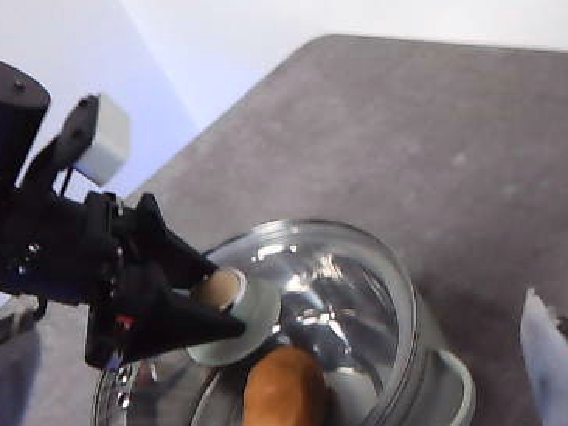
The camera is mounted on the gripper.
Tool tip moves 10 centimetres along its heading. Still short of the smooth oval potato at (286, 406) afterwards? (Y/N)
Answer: Y
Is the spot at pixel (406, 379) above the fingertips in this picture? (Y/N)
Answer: N
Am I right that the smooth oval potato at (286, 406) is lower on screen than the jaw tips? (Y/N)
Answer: Y
